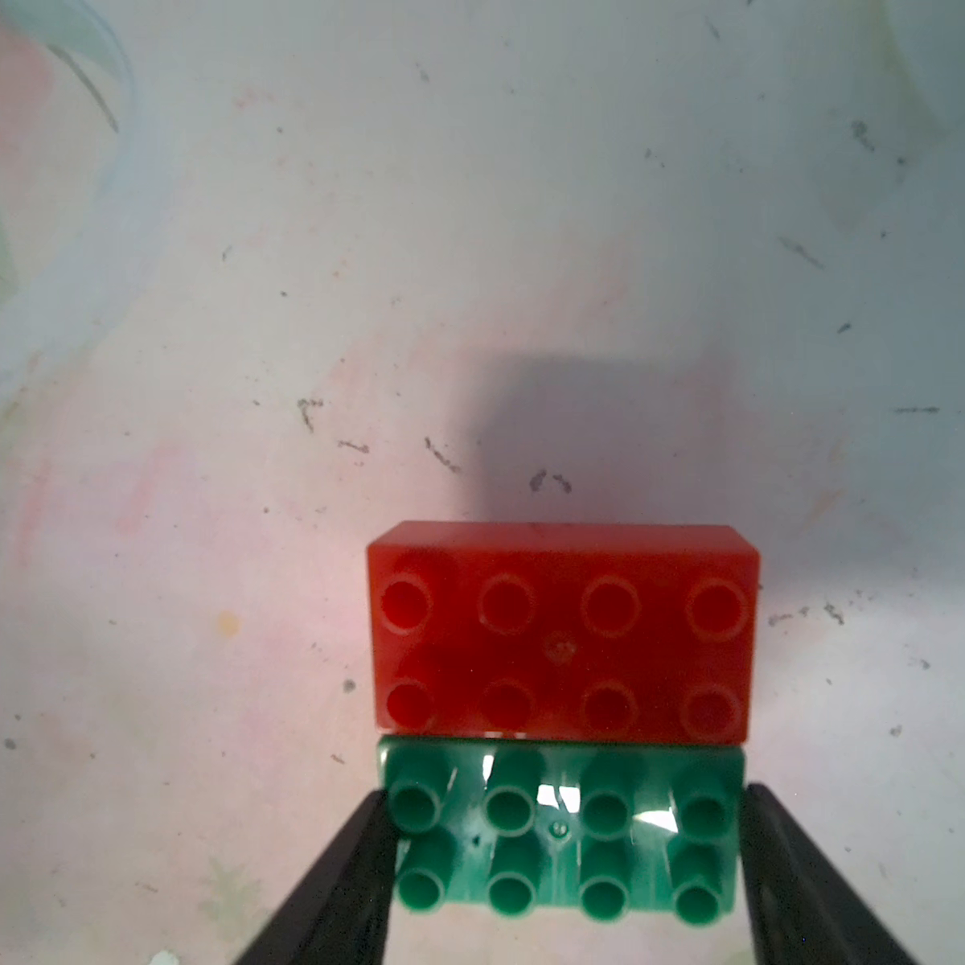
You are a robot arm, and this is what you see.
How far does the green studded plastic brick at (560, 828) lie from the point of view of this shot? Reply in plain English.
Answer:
The green studded plastic brick at (560, 828) sits about 3.6in away.
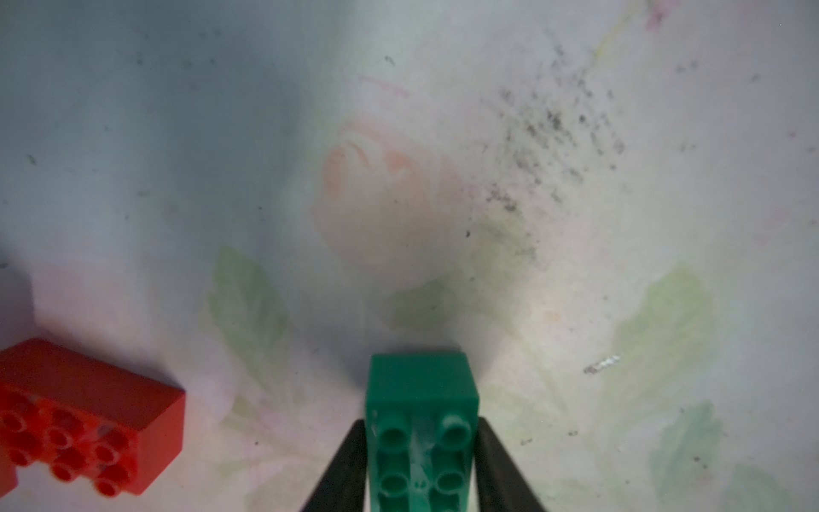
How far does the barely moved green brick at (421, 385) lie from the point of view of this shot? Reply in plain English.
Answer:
The barely moved green brick at (421, 385) sits about 3.3in away.
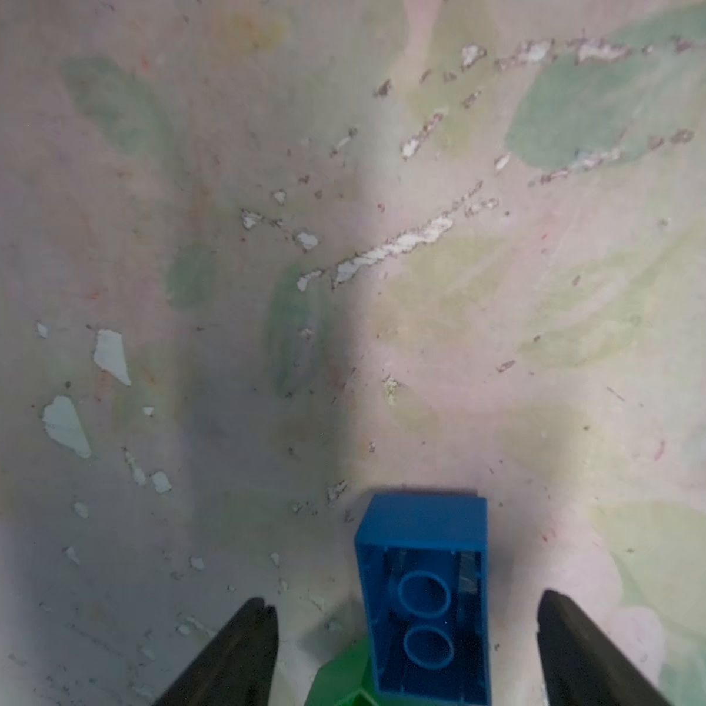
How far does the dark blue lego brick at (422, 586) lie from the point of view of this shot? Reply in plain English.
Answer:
The dark blue lego brick at (422, 586) sits about 4.0in away.
